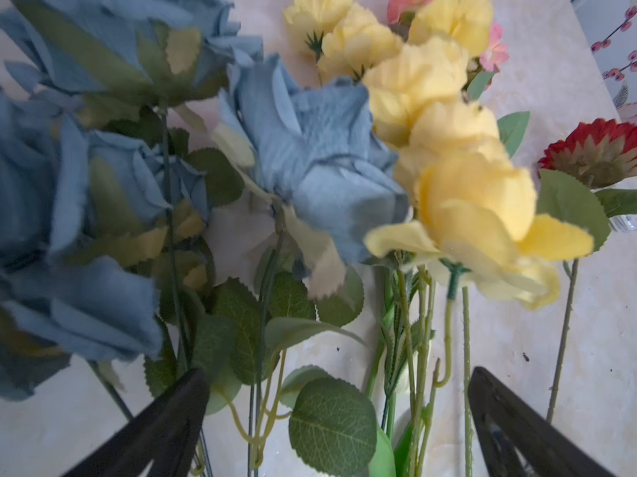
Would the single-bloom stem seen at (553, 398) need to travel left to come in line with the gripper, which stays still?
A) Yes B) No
A
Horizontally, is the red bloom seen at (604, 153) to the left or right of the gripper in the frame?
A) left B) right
B
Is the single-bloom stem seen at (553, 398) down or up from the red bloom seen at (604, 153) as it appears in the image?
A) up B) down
B
